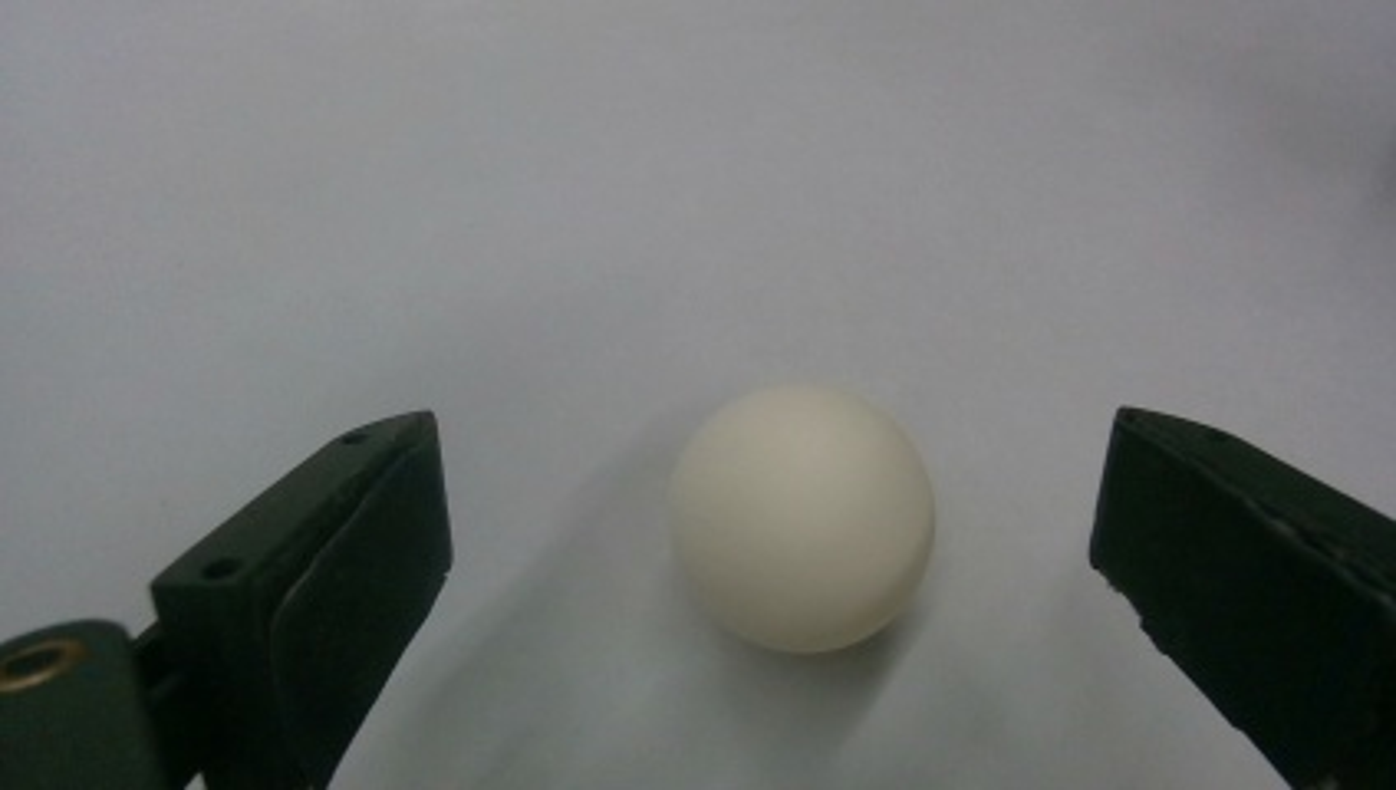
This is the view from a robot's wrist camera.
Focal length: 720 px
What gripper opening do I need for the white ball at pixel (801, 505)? 38 mm.
